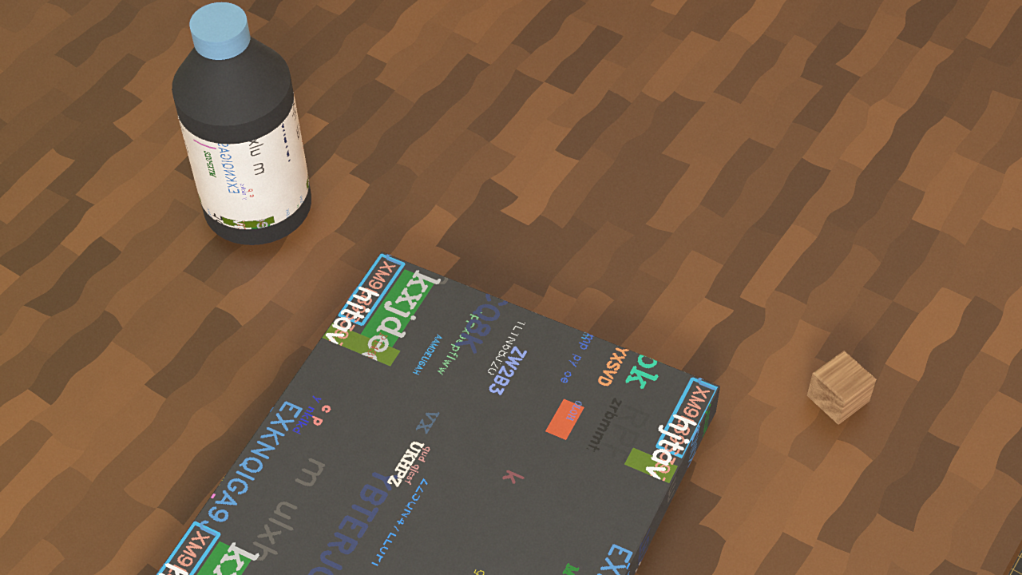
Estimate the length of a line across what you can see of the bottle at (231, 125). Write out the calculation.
Physical span ~ 6.3 cm
Edges: (184, 137), (295, 109)
Span in the image = sqrt((295 - 184)**2 + (137 - 109)**2) = 114 px
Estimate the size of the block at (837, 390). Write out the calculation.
Physical span ~ 3.1 cm
Edges: (820, 407), (861, 367)
Span in the image = sqrt((861 - 820)**2 + (407 - 367)**2) = 57 px
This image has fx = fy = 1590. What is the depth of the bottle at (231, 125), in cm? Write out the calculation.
Distance = focal length * physical span / span in the image = 1590 * 6.3 / 114 = 87.9 cm
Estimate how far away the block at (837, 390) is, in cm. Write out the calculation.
Distance = focal length * physical span / span in the image = 1590 * 3.1 / 57 = 86.5 cm
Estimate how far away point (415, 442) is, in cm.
82.2
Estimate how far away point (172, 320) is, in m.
0.90
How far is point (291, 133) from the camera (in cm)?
89.0
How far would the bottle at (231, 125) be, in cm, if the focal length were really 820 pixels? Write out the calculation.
Distance = focal length * physical span / span in the image = 820 * 6.3 / 114 = 45.3 cm
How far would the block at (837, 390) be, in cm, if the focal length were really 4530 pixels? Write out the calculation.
Distance = focal length * physical span / span in the image = 4530 * 3.1 / 57 = 246.4 cm
